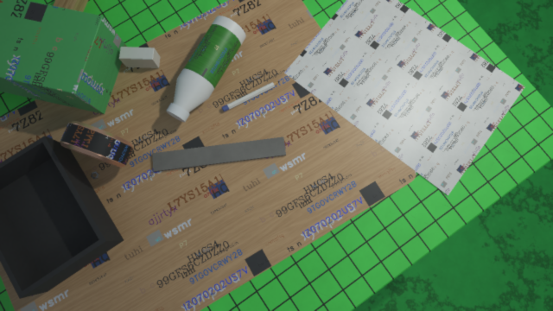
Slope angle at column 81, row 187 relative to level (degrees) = 90
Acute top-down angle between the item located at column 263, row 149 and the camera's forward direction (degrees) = 83
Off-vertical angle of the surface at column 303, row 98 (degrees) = 90
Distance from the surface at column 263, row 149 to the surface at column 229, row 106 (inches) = 3.2
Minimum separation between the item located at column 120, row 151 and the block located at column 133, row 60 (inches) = 4.4
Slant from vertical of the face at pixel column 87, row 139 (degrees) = 80
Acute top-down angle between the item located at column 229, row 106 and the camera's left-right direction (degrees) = 28
